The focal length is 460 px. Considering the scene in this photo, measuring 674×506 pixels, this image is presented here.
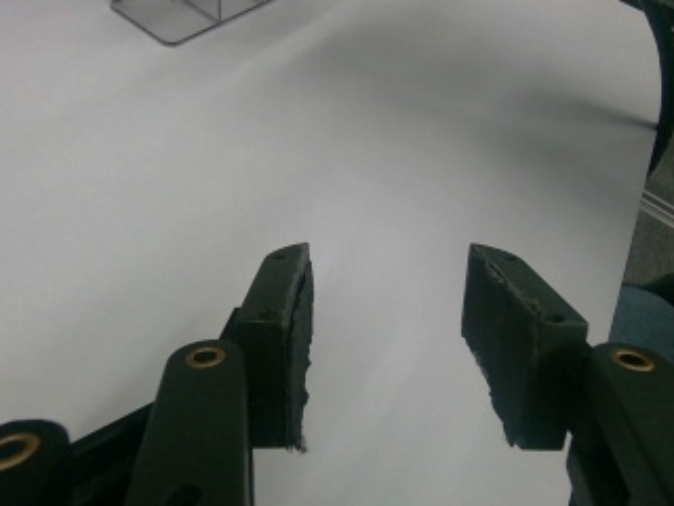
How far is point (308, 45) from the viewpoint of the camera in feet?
1.029

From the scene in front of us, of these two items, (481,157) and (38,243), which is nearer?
(38,243)

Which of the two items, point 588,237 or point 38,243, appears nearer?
point 38,243

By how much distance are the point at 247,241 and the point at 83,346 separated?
3.22 inches

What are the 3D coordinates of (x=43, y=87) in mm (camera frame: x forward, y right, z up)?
(251, -160, 90)

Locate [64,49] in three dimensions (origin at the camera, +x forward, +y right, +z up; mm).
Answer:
(268, -160, 119)

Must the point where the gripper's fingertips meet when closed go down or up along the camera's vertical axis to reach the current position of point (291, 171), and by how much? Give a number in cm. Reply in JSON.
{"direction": "up", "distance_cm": 5.1}

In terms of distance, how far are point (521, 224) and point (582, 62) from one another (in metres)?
0.206

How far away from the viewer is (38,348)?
0.179 metres

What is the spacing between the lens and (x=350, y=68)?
0.310 metres

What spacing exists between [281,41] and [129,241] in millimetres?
181

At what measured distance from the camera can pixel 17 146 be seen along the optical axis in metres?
0.227

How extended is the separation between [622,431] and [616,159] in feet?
1.036

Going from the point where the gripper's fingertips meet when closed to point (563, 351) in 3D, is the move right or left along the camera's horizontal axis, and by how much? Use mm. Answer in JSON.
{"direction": "right", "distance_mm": 23}

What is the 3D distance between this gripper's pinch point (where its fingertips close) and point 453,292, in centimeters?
12.6

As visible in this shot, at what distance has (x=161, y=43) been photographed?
11.30 inches

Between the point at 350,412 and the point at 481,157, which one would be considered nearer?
the point at 350,412

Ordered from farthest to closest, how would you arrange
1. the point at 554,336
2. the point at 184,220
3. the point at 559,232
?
the point at 559,232 > the point at 184,220 > the point at 554,336

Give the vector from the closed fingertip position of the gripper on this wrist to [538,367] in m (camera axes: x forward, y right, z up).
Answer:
(-0.039, 0.019, -0.012)

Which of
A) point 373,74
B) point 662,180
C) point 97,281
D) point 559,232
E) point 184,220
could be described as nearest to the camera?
point 97,281

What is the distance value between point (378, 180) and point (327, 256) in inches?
2.41

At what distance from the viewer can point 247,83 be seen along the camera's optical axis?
11.11 inches

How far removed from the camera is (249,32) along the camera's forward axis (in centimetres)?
30.9

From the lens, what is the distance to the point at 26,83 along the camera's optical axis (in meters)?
0.250

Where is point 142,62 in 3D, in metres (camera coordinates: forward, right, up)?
(0.275, -0.117, 0.115)

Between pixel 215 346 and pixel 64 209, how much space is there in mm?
179

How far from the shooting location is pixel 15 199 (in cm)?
21.2
